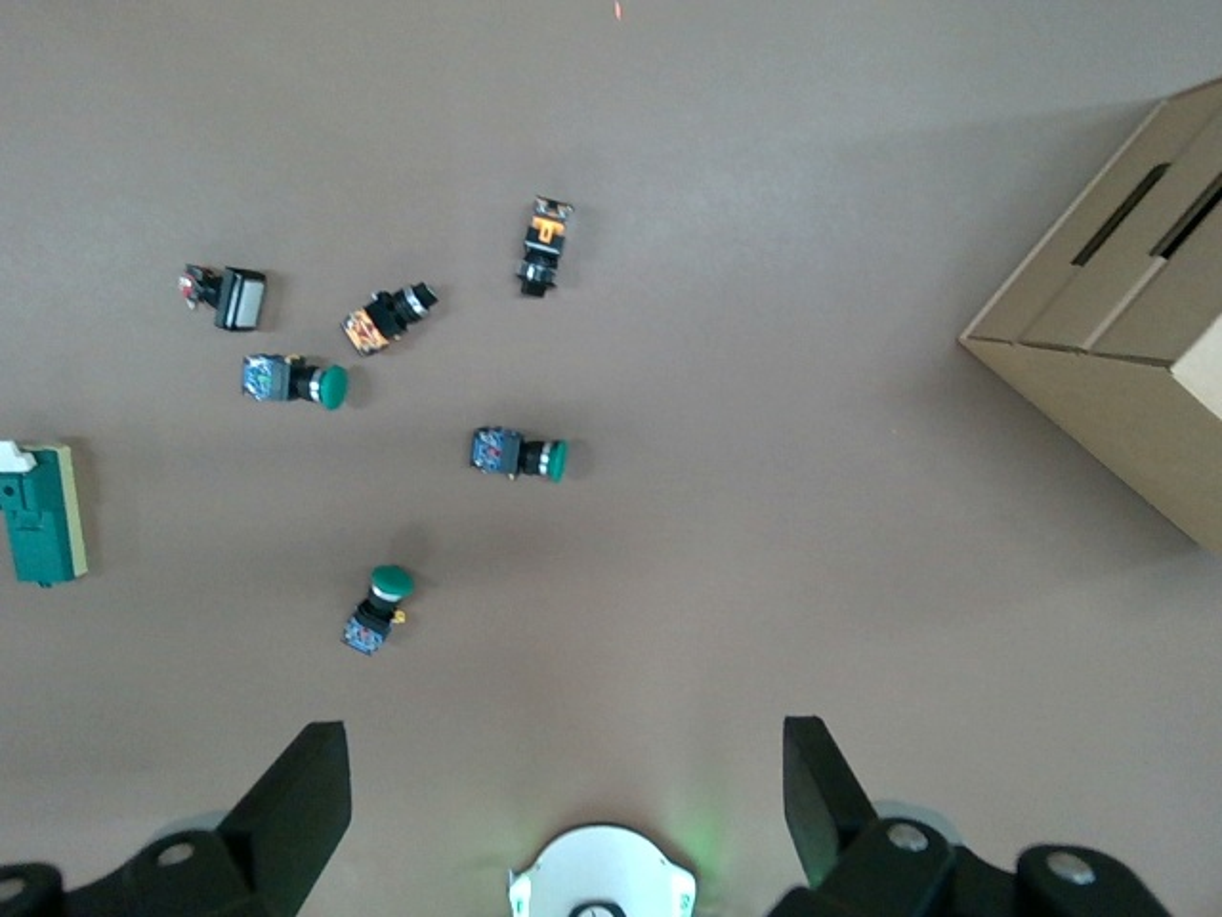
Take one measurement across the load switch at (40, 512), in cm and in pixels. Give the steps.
True span ≈ 12.5 cm
Edges: (30, 445), (52, 584)
Span in the image = sqrt((52 - 30)^2 + (584 - 445)^2) = 141 px
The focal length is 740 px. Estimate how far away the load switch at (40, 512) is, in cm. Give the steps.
Distance from the camera = focal length * true span / span in the image = 740 * 12.5 / 141 = 65.6 cm
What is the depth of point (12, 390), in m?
0.642
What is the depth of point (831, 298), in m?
0.624
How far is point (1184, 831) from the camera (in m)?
0.737
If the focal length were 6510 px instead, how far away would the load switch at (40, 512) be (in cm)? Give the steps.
Distance from the camera = focal length * true span / span in the image = 6510 * 12.5 / 141 = 577.1 cm
